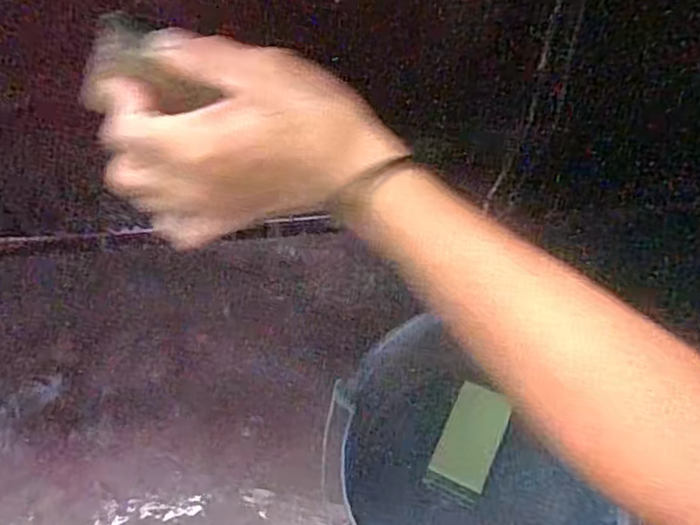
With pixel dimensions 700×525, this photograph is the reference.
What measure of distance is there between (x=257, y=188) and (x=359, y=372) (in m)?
0.257

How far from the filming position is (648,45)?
1.351ft

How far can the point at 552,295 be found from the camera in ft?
1.050

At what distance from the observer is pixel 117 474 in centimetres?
68.7

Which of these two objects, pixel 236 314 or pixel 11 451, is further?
pixel 236 314

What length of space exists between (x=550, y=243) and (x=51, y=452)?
1.924ft

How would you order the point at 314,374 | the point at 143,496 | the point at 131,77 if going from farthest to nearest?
the point at 314,374
the point at 143,496
the point at 131,77

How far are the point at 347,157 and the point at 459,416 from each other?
0.335 m

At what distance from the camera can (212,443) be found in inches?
28.21

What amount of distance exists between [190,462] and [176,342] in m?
0.155

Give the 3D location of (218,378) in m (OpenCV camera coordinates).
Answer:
(-0.162, 0.143, 0.766)

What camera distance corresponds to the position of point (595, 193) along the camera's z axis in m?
0.444

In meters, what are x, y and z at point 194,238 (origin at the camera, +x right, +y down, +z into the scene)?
(-0.093, -0.014, 0.374)

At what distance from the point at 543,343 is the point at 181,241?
0.698ft

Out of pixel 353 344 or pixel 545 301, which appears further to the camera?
pixel 353 344

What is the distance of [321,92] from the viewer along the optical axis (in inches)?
12.82

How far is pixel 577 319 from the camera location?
31.5 cm

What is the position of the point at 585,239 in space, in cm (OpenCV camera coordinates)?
(16.2, -1.6, 44.6)

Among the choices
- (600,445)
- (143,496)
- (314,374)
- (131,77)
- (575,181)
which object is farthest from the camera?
(314,374)

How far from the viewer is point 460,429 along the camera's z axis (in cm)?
57.2

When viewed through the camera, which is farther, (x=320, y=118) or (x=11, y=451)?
(x=11, y=451)

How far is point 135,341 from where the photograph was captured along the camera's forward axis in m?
0.781

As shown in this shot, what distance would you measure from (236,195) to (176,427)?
0.479 m
